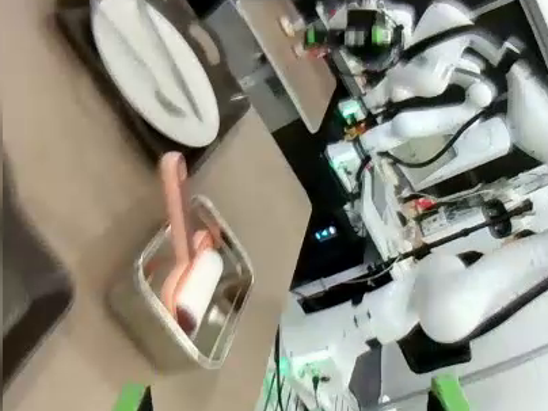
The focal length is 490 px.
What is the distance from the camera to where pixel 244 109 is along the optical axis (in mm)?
932

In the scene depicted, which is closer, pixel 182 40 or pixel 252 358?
pixel 252 358

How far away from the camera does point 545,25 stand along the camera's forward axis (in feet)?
12.514

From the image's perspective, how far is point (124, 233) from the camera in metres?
0.484

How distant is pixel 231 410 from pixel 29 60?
0.431 metres

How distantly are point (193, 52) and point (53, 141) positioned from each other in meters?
0.459

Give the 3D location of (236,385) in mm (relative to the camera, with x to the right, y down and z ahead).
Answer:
(-43, 203, 532)

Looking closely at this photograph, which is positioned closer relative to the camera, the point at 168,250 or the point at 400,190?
the point at 168,250

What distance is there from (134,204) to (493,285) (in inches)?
23.39

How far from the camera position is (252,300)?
655mm

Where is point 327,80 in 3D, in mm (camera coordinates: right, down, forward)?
(284, -675, 2594)

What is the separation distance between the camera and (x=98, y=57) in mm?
561

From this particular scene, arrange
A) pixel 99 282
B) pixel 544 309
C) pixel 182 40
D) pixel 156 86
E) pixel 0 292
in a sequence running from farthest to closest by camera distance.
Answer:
pixel 544 309
pixel 182 40
pixel 156 86
pixel 99 282
pixel 0 292

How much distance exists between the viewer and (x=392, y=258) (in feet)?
6.980

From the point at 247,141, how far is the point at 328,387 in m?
0.528

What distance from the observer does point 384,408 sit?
117.8 cm

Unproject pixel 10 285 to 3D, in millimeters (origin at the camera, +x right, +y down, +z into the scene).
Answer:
(-199, 56, 332)

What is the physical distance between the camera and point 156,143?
0.605 m

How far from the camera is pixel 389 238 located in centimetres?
222.4

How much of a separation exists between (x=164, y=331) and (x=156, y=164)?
25.1 centimetres

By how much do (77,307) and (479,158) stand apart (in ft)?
14.862

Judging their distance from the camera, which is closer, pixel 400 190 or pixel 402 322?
pixel 402 322

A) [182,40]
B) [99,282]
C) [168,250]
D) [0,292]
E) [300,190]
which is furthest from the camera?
[300,190]
